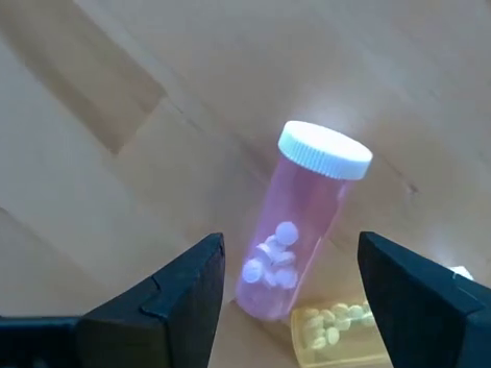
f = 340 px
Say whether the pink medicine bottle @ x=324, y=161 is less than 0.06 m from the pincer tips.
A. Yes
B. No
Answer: A
